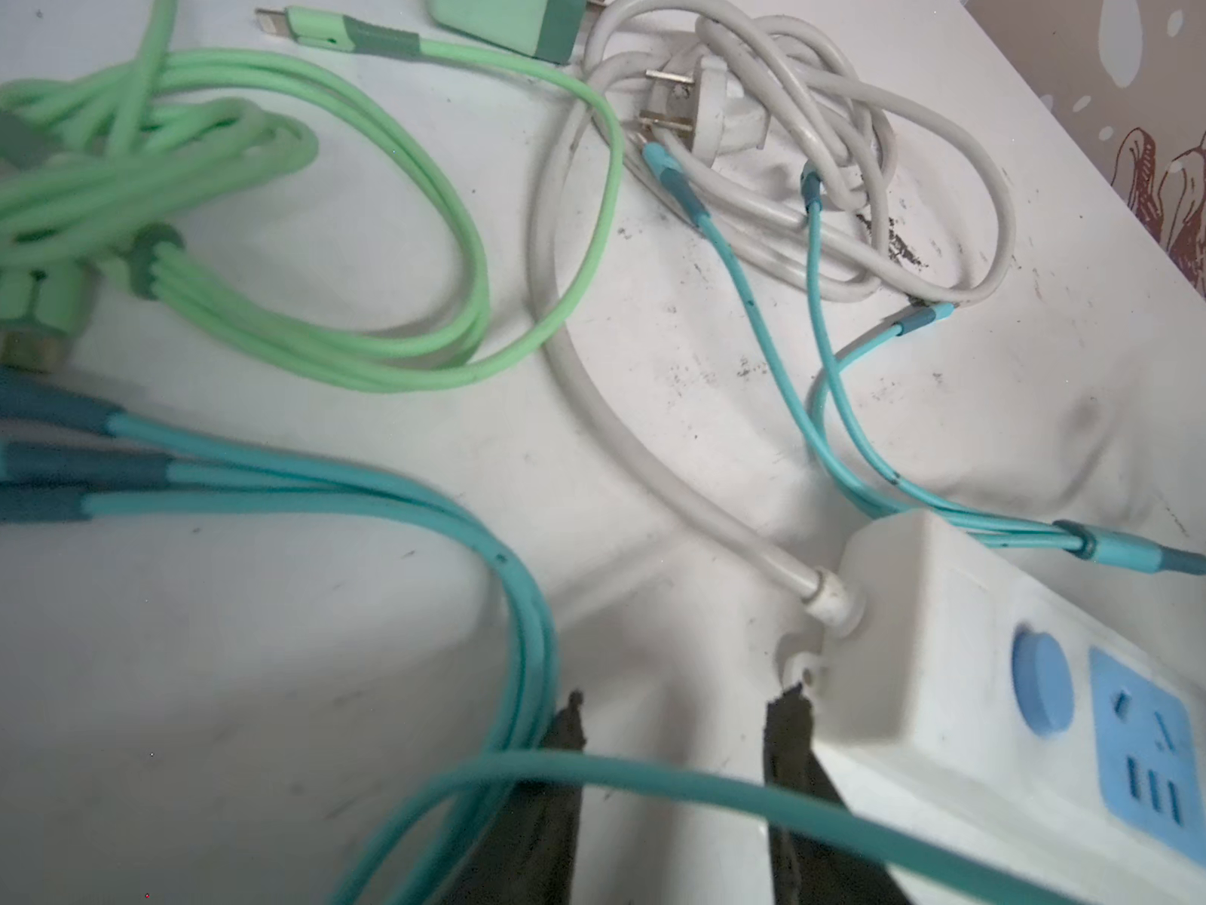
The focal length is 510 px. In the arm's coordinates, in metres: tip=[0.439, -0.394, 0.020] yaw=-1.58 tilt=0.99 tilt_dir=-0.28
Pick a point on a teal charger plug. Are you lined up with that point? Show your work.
Teal charger plug: pixel (537, 32)
Going straight down, the gripper lands at: (643, 735)
Gap right in the image: about -0.043 m
Gap up in the image: about 0.186 m
Image right, in the arm's axes = (cos(yaw), sin(yaw)) = (cos(-1.58), sin(-1.58)) = (-0.009, -1.000)
Image up, in the arm's axes = (-sin(yaw), cos(yaw)) = (1.000, -0.009)
Move = gap right * image right + gap up * image up = -0.043 * (-0.009, -1.000) + 0.186 * (1.000, -0.009) = (0.186, 0.041) m
New position = tip + move = (0.439, -0.394) + (0.186, 0.041) = (0.625, -0.353) m
Length of the move = sqrt(0.186^2 + 0.041^2) = 0.190 m
Lined up (within 0.02 m)? 0.190 >= 0.02, so no
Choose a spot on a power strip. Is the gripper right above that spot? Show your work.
Power strip: pixel (980, 692)
Going straight down, the gripper lands at: (643, 735)
Gap right in the image: about 0.061 m
Gap up in the image: about 0.007 m
Image right, in the arm's axes = (cos(yaw), sin(yaw)) = (cos(-1.58), sin(-1.58)) = (-0.009, -1.000)
Image up, in the arm's axes = (-sin(yaw), cos(yaw)) = (1.000, -0.009)
Move = gap right * image right + gap up * image up = 0.061 * (-0.009, -1.000) + 0.007 * (1.000, -0.009) = (0.006, -0.061) m
New position = tip + move = (0.439, -0.394) + (0.006, -0.061) = (0.445, -0.455) m
Length of the move = sqrt(0.006^2 + (-0.061)^2) = 0.061 m
Lined up (within 0.02 m)? 0.061 >= 0.02, so no
